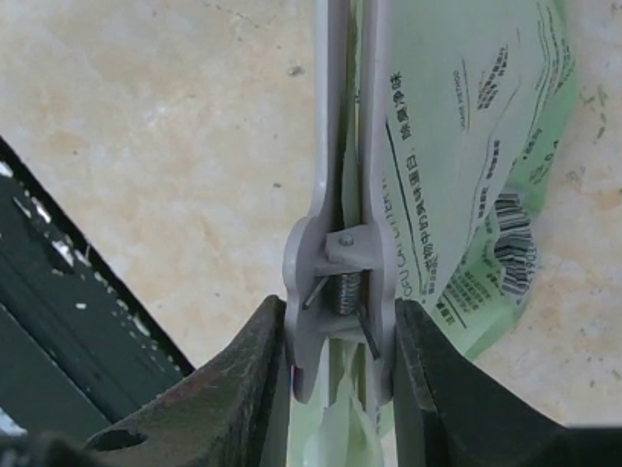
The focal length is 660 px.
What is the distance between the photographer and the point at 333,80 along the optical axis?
0.434 ft

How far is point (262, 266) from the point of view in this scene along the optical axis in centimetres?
41.2

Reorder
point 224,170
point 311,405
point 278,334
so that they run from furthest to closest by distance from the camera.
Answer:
point 224,170
point 311,405
point 278,334

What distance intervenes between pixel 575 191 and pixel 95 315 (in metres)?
0.307

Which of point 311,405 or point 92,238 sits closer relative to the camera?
point 311,405

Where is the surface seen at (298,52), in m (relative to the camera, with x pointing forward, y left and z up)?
(0.368, 0.007, 0.101)

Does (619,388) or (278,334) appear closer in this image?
(278,334)

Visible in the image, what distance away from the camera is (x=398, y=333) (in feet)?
0.409

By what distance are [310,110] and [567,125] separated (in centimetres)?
14.8

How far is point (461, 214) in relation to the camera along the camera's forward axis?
0.218m

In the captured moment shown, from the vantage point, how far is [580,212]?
38.2cm

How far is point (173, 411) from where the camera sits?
0.285ft

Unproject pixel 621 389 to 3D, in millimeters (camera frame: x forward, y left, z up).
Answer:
(418, -204, -103)

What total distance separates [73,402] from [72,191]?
0.467ft

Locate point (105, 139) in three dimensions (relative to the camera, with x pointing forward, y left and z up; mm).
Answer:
(395, 119, 55)

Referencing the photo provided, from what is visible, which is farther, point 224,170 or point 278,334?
point 224,170

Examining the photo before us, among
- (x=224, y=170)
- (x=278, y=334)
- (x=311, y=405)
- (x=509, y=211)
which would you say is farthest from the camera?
(x=224, y=170)

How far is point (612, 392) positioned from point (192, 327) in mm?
276

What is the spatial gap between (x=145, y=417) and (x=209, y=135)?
0.315 meters

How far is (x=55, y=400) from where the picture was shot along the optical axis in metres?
0.449

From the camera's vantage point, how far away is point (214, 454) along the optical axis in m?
0.068

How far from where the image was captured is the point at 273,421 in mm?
102

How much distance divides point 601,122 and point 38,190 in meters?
0.336
